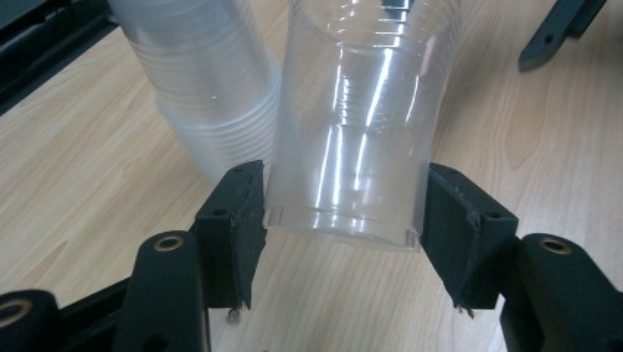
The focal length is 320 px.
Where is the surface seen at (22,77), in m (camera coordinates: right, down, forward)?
(-1.301, -0.449, 1.428)

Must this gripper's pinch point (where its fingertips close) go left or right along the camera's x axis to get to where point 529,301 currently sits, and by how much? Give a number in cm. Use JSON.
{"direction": "right", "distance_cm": 3.5}

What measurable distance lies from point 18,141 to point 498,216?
408mm

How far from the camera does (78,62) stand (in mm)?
376

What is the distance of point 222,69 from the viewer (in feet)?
0.47

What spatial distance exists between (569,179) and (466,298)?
0.652 feet

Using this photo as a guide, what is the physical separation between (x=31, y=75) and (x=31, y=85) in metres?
0.09

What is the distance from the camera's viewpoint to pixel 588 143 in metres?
0.23

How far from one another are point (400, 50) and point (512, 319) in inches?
2.68

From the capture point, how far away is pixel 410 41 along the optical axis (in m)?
0.08

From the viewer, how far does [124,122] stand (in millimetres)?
307

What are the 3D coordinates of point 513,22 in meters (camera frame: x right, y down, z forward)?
(0.201, -0.153, 0.315)

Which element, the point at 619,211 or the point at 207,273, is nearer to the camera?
the point at 207,273

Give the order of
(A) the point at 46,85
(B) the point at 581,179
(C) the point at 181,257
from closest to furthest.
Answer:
(C) the point at 181,257
(B) the point at 581,179
(A) the point at 46,85

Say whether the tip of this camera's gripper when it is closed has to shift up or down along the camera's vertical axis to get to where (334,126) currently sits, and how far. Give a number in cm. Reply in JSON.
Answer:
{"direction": "up", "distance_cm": 2.0}

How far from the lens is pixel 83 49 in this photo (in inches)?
58.97

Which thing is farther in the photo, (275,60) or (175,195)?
(175,195)

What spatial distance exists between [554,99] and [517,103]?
29 millimetres

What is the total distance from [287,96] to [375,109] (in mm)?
25

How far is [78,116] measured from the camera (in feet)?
1.05

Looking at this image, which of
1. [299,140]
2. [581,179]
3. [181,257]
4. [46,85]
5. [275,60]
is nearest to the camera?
[181,257]

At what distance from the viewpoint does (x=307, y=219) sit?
0.267 ft

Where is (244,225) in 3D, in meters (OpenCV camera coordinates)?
(-0.017, 0.012, 0.080)

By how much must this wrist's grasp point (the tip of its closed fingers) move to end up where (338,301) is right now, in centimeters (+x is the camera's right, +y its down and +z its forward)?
(0.7, 6.8, 7.9)

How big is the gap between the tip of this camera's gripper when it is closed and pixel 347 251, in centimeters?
10.5

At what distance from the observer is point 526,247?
67 millimetres

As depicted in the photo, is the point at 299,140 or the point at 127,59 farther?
the point at 127,59
